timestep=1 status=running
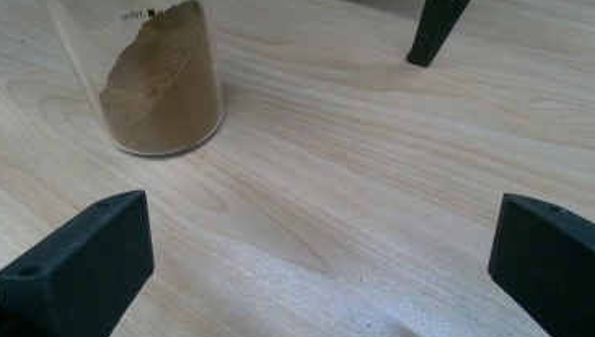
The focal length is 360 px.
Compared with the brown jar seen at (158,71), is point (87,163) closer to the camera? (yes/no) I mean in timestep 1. no
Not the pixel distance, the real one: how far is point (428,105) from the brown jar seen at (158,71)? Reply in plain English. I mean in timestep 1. Straight-line distance, point (428,105) to the brown jar seen at (158,71): 0.132 m.
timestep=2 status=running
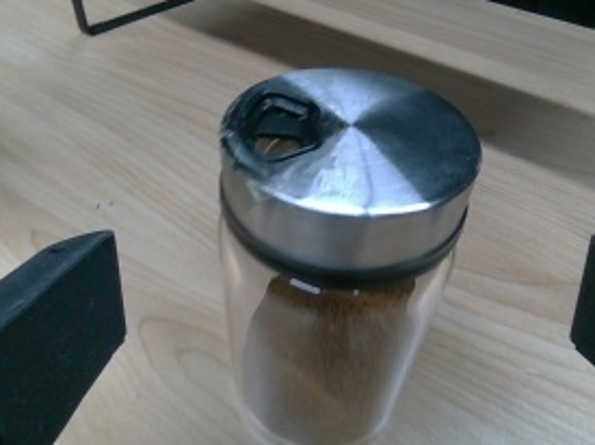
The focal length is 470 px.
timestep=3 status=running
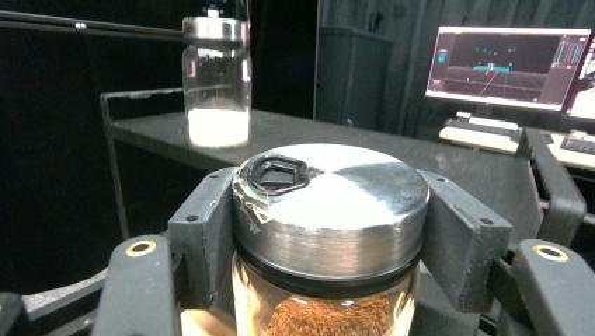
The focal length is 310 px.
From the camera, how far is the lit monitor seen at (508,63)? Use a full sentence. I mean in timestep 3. The lit monitor seen at (508,63) is at a depth of 1.778 m.
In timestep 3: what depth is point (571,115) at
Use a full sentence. By my estimate, point (571,115) is 1.670 m from the camera.
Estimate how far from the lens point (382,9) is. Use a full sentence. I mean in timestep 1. The camera is separated from point (382,9) by 0.261 m.
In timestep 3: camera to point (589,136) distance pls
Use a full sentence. Point (589,136) appears at a camera distance of 1.672 m.
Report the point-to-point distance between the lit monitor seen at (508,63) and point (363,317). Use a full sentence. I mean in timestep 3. The direct distance between the lit monitor seen at (508,63) and point (363,317) works out to 2.198 m.
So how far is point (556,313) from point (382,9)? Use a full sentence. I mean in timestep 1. Measured in 3D, the distance from point (556,313) to point (382,9) is 0.240 m.
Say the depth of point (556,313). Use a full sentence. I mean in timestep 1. Point (556,313) lies at roughly 0.069 m from the camera.
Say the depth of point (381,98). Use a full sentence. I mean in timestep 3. The depth at point (381,98) is 2.405 m.
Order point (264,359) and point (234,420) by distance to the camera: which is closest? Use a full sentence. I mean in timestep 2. Comparing point (264,359) with point (234,420), the nearer to the camera is point (264,359).
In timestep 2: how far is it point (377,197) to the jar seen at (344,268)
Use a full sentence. The Euclidean distance from point (377,197) to the jar seen at (344,268) measures 0.015 m.
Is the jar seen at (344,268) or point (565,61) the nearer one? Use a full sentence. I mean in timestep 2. Measured from the camera, the closer of the jar seen at (344,268) and point (565,61) is the jar seen at (344,268).
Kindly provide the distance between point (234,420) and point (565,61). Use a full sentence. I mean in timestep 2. The distance from point (234,420) to point (565,61) is 0.349 m.
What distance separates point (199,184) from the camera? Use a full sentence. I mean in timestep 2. The distance between the lens and point (199,184) is 0.229 m.
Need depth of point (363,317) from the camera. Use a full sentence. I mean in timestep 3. The distance between the camera and point (363,317) comes out to 0.074 m.
